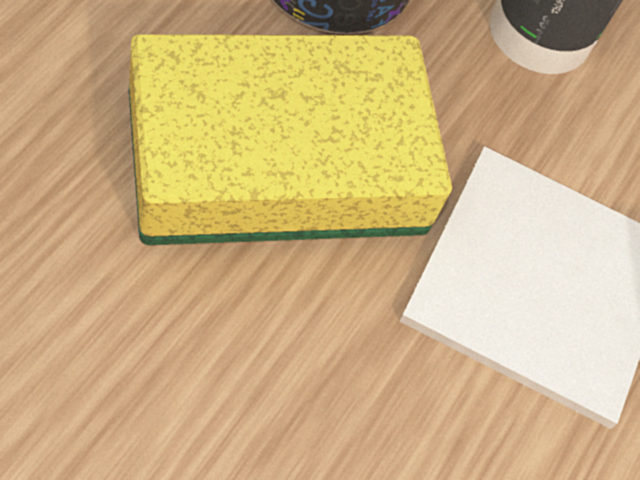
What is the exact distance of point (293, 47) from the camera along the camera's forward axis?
40.4cm

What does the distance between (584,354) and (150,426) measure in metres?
0.154

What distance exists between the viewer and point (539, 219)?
1.378ft

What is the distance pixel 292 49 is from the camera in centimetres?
40.4

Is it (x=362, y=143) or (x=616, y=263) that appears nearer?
(x=362, y=143)

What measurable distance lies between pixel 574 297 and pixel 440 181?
0.068m

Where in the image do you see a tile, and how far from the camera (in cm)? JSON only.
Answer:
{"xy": [537, 287], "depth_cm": 40.6}

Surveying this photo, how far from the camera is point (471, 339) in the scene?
1.281 ft

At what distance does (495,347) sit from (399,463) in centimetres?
5.5

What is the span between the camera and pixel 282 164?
1.244ft

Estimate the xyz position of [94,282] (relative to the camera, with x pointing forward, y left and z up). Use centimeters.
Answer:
(38.1, 7.7, -1.4)

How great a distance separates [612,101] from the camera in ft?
1.516

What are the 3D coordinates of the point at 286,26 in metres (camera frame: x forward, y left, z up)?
(0.450, 0.014, 0.086)

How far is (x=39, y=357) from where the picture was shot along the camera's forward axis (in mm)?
365

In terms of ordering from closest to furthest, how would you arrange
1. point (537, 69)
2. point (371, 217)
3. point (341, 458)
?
point (341, 458) → point (371, 217) → point (537, 69)

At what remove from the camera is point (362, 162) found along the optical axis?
0.385m

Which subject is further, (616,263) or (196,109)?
(616,263)

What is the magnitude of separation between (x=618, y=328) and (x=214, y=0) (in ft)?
0.666
